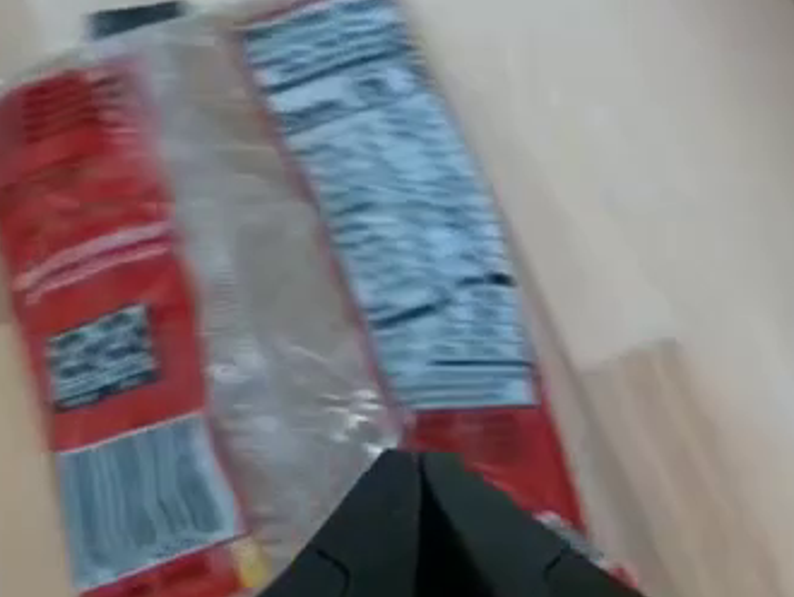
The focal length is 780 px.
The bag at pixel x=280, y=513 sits 5.1 centimetres from the gripper's fingertips.
